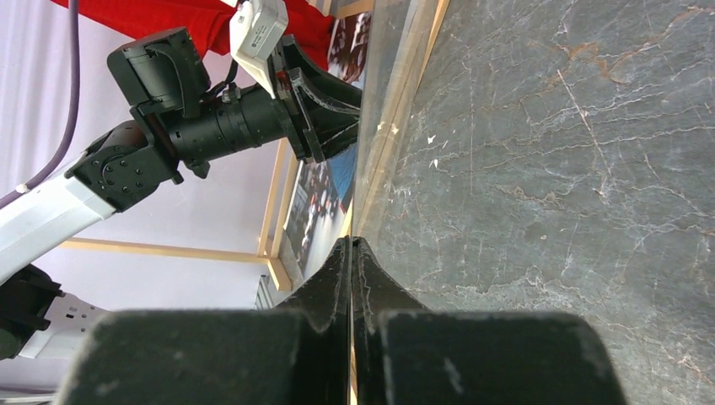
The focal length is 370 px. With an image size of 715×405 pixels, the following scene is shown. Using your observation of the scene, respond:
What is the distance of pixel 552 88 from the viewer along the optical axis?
0.21 metres

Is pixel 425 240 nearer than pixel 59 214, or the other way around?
pixel 425 240

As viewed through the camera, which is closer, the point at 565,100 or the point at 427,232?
the point at 565,100

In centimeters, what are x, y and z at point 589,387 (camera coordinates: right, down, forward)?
(1.9, 1.5, 2.9)

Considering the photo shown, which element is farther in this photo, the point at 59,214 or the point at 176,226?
the point at 176,226

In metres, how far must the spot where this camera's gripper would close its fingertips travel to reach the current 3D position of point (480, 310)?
0.13

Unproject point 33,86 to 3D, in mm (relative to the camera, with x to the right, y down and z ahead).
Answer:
(-572, -208, 642)

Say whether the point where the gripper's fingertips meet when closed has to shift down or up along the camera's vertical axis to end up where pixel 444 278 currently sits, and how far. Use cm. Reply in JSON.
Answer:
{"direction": "down", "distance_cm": 3.9}

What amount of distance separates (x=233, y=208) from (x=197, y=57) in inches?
21.05

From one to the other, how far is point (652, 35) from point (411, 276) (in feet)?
0.72

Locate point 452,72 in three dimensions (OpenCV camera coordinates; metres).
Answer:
(0.081, -0.109, 0.303)

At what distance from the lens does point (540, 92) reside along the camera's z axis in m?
0.22

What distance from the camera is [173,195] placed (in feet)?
2.52

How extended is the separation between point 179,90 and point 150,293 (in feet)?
2.13

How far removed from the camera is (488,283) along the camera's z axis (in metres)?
0.23

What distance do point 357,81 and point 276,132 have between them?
0.614ft

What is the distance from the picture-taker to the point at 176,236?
0.79 m

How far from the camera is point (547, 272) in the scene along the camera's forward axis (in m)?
0.20

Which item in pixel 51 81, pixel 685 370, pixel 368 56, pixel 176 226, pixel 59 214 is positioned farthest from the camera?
pixel 176 226

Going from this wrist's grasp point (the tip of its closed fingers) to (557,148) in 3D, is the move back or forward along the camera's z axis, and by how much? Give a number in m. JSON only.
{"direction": "forward", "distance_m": 0.053}

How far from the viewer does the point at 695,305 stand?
0.14 meters

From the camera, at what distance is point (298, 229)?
639 mm

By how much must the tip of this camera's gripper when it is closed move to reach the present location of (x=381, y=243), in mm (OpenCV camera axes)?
(28, 23, 217)

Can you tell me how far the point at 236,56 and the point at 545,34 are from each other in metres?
0.21

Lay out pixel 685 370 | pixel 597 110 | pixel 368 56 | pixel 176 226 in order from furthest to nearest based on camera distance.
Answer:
pixel 176 226 > pixel 368 56 > pixel 597 110 > pixel 685 370

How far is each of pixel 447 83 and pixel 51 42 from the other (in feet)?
2.35

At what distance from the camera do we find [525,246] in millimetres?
211
